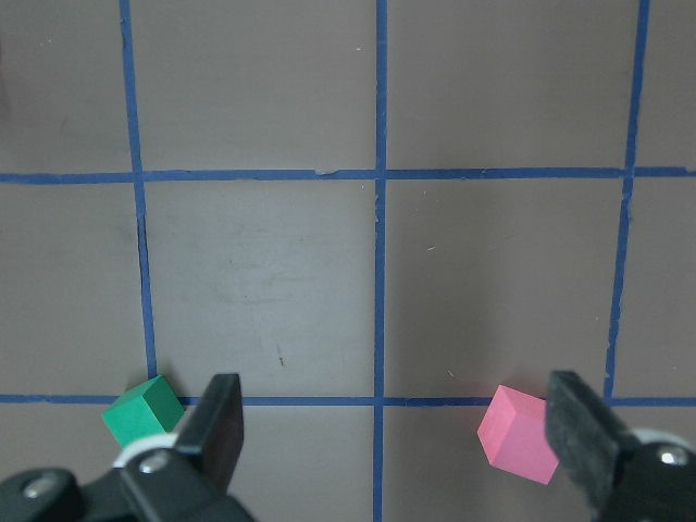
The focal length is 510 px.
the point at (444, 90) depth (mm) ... 479
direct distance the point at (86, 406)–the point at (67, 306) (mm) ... 111
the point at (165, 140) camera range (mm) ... 492
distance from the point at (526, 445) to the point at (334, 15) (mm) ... 435
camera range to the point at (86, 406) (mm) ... 543
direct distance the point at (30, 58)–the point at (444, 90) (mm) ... 393
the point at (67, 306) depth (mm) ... 523
